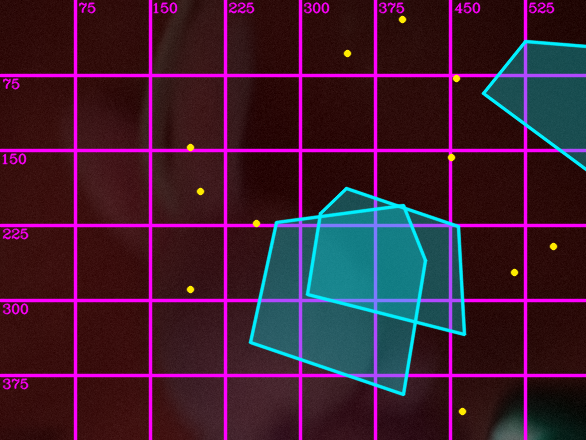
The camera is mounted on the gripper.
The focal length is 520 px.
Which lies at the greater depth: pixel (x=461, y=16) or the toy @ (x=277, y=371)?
Pixel (x=461, y=16) sits farther back.
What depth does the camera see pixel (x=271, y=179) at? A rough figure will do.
I'd estimate 0.09 m.
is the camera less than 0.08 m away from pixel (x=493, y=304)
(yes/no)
no
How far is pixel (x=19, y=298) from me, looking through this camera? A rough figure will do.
Close to 0.09 m.
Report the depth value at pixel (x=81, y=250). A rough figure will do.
Its depth is about 0.09 m.
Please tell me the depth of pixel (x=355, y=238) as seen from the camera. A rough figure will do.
Looks like 0.09 m.
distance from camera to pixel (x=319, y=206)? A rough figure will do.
Around 0.09 m.
